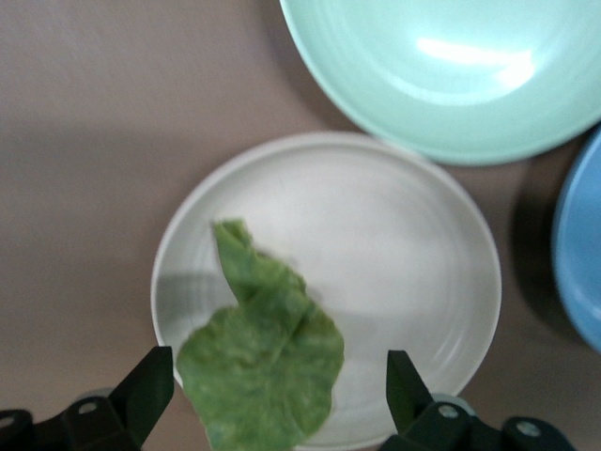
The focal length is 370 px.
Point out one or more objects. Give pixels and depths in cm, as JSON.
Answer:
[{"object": "lettuce", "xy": [264, 361], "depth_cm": 22.1}, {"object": "beige-pink plate", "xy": [413, 283], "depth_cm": 21.9}]

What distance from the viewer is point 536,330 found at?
0.239m

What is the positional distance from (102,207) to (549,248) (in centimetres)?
26.9

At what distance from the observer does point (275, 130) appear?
0.200 meters

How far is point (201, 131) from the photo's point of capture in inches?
7.83

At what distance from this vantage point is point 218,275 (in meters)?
0.213

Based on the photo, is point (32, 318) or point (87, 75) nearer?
point (87, 75)

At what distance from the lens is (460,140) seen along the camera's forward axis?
18.5 centimetres

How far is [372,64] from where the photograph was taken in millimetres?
182

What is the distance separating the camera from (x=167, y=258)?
0.643 feet

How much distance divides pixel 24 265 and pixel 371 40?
236 mm

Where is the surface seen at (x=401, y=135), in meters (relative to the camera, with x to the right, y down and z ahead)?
(0.049, -0.047, 0.182)

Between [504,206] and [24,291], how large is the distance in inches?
11.64

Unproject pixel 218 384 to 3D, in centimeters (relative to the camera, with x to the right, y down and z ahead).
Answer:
(-5.1, 9.3, 21.7)

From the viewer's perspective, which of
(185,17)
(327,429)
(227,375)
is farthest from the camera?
(327,429)

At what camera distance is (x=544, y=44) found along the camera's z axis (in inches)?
7.17

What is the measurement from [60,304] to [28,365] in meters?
0.052

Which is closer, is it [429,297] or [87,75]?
[87,75]
